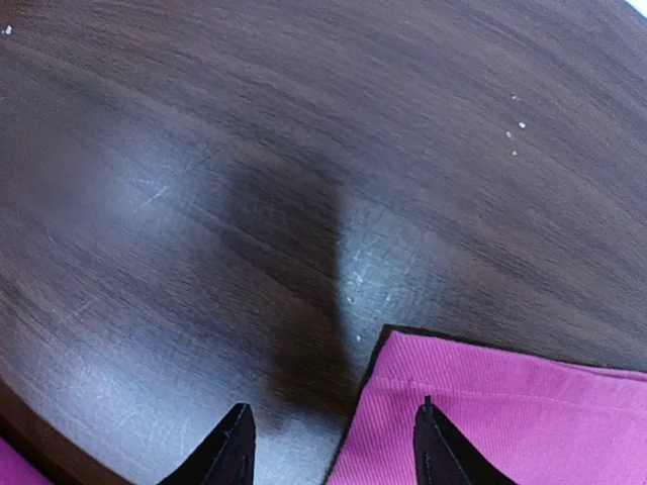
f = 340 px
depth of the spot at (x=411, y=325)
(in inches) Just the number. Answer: 4.3
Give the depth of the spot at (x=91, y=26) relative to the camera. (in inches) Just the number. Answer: 4.5
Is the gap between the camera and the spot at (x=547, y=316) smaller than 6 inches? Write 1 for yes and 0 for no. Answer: 1
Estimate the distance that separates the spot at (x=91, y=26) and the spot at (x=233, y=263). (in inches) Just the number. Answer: 5.4
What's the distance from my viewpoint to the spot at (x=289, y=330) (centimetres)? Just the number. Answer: 10.9
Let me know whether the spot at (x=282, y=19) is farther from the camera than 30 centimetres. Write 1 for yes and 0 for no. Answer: 0
